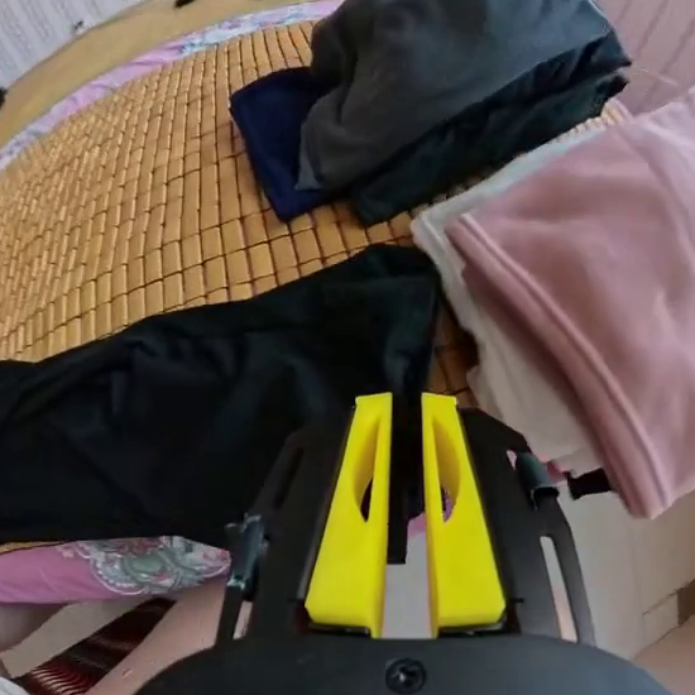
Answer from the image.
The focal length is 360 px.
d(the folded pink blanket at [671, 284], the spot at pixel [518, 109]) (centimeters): 29.4
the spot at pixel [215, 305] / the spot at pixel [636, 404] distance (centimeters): 39.0
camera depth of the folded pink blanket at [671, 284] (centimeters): 17.3
